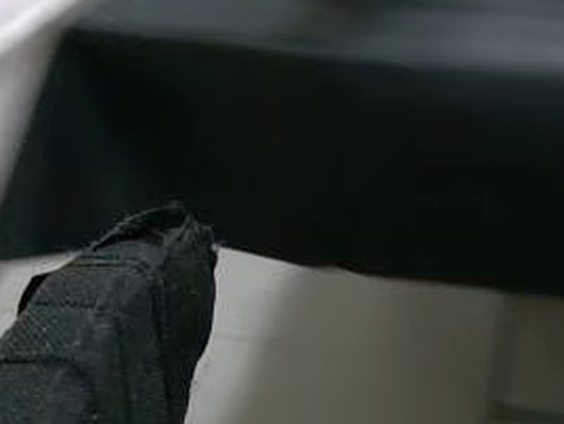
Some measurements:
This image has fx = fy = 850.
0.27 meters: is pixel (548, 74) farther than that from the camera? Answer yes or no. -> Yes
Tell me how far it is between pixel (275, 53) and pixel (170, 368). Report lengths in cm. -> 28.9 centimeters
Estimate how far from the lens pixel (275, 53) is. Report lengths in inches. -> 14.5 inches
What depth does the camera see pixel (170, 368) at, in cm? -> 9.3 centimeters
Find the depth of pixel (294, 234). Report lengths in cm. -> 36.9 centimeters
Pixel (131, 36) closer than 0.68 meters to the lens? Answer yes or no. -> Yes
